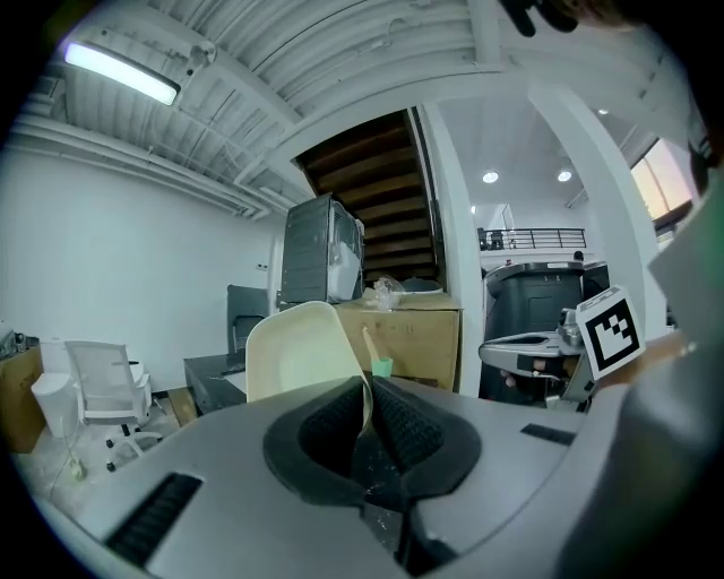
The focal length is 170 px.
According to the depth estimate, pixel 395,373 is 0.63 metres from the camera.
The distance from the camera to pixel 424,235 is 2.02 metres.
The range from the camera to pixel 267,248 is 2.63 metres.
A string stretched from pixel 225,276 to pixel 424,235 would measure 2.73 metres.
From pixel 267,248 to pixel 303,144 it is 1.85 metres.
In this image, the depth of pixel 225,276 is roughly 1.99 metres.
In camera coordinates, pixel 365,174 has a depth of 1.60 metres.
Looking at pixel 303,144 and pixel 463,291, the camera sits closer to pixel 463,291.
